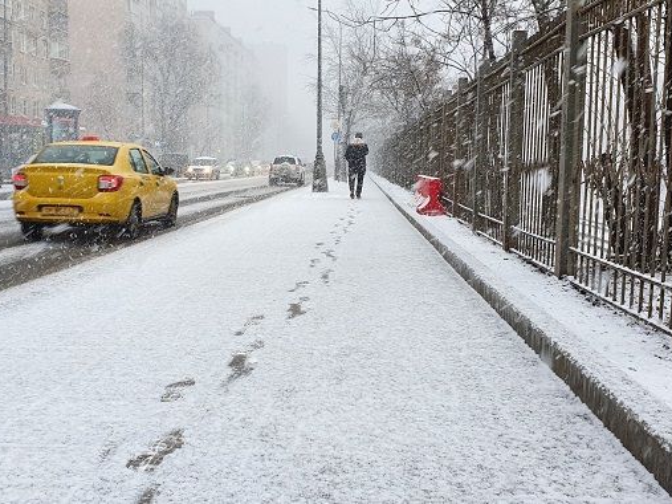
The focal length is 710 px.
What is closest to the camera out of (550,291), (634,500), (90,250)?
(634,500)

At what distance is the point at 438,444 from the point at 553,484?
1.59 feet

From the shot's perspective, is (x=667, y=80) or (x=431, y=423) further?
(x=667, y=80)

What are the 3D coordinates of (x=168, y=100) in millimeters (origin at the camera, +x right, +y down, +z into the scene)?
(-15119, -13736, 63856)

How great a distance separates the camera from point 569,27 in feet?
18.8

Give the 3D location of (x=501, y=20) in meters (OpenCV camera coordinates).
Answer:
(3.01, -4.20, 12.90)

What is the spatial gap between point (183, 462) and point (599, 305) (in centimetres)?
352

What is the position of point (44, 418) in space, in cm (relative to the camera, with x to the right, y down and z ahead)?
(-124, 71, 299)

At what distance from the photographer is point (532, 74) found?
7.27 m

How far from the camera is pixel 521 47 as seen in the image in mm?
7678

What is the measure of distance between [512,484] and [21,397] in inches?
87.3

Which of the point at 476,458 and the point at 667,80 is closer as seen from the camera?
the point at 476,458

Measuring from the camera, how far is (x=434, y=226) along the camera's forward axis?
11210 millimetres

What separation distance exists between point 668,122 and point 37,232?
8.58 metres

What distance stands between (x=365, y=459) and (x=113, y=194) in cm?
829

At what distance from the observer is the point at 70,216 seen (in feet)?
32.5

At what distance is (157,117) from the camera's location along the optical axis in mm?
70567

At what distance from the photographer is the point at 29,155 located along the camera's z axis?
5094cm

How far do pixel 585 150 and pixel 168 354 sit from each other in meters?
3.66

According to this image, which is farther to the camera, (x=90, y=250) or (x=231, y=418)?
(x=90, y=250)

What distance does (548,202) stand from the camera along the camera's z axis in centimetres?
645

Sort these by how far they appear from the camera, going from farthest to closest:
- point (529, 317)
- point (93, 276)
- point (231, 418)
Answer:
1. point (93, 276)
2. point (529, 317)
3. point (231, 418)

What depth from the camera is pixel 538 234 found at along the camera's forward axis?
685 centimetres
